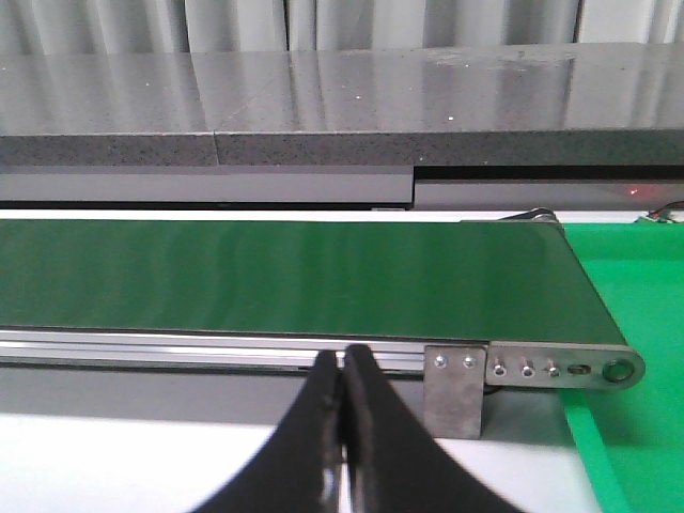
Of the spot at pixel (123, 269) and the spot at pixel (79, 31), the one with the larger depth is the spot at pixel (79, 31).
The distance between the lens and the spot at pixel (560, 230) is 40.8 centimeters.
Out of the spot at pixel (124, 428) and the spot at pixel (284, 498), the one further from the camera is the spot at pixel (124, 428).
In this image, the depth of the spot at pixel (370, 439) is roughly 7.7 centimeters.
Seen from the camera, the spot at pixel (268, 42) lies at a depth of 118.5 centimeters.
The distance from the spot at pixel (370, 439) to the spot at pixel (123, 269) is 34.1 centimeters.
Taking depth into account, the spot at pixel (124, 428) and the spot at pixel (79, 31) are 117.8 centimeters apart.
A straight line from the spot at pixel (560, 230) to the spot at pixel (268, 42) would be 95.2 centimeters long.
